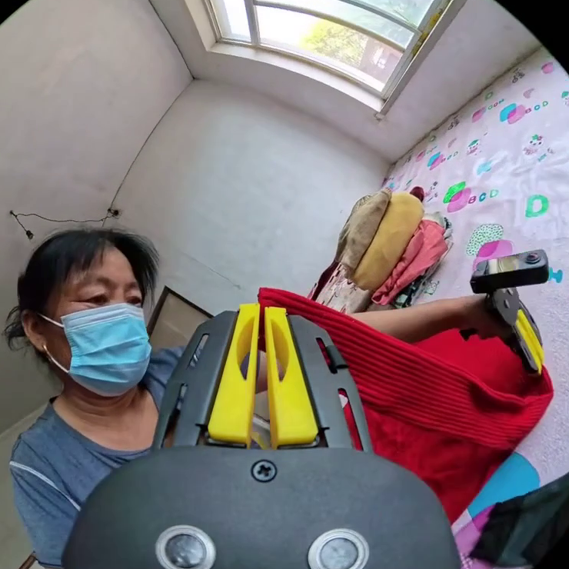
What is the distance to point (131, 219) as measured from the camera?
2418 mm

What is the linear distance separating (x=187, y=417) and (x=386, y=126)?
288.4 cm

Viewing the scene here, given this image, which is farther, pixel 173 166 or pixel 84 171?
pixel 173 166

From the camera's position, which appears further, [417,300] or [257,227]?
[257,227]

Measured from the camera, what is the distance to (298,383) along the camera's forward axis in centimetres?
7.2

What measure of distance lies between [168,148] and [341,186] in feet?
7.637

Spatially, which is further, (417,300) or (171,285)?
(171,285)

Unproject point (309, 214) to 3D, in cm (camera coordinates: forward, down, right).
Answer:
(252.5, -84.2, 31.2)

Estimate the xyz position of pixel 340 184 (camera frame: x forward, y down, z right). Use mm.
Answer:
(2481, -1228, 706)

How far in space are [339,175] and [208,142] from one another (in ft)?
5.601

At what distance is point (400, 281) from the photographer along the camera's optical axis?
87.5cm

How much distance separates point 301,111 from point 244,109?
733 millimetres

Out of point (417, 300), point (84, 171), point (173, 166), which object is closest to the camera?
point (417, 300)

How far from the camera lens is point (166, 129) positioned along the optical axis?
7.503ft

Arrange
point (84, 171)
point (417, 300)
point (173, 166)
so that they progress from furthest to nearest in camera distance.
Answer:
point (173, 166) → point (84, 171) → point (417, 300)

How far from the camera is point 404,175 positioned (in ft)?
6.332

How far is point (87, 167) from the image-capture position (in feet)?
5.387

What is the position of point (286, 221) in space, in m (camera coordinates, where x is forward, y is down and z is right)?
(2.531, -0.758, 0.034)

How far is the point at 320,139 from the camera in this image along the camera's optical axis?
7.904 ft

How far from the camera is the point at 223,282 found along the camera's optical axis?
2619 mm

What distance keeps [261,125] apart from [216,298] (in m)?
2.333

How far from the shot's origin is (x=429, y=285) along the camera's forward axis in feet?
2.723

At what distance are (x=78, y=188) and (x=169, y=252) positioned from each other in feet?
4.932
